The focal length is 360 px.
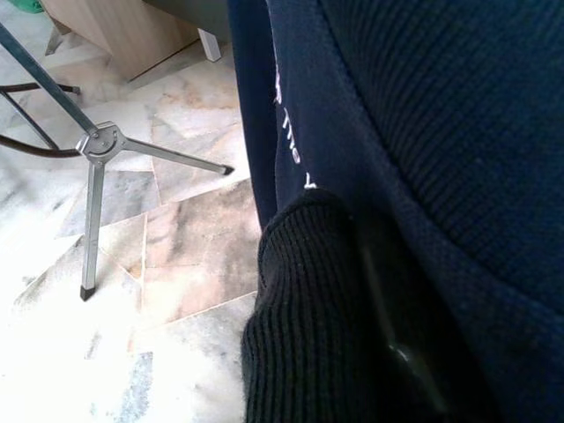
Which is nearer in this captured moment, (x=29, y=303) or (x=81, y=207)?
(x=29, y=303)

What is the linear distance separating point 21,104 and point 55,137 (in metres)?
0.27

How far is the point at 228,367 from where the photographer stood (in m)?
0.69

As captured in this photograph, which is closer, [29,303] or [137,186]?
[29,303]

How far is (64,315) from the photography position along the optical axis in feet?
2.60

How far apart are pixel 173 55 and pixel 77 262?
826 mm

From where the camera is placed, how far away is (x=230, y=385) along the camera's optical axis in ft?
2.19

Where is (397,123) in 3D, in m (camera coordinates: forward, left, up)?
(0.067, -0.022, 0.016)

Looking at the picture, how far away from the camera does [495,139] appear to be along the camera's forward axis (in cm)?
5.9

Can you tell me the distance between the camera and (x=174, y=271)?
2.680ft

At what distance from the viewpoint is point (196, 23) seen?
97.8 centimetres

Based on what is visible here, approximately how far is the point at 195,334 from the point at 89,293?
0.906 ft

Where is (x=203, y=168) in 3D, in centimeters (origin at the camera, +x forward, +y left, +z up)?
(88.4, 19.1, 9.5)

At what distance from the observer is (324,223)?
0.07 meters

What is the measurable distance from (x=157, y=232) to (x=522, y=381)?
89.3cm

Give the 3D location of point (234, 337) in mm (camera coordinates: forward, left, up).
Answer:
(718, 91, -264)

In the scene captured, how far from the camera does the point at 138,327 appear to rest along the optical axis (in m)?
0.76

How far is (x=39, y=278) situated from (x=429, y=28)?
1.02 metres

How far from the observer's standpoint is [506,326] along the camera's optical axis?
6.2 cm

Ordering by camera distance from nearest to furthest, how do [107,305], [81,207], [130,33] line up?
[107,305] → [81,207] → [130,33]

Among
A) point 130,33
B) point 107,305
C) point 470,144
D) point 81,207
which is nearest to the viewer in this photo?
point 470,144

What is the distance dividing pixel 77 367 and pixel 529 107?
2.884 ft
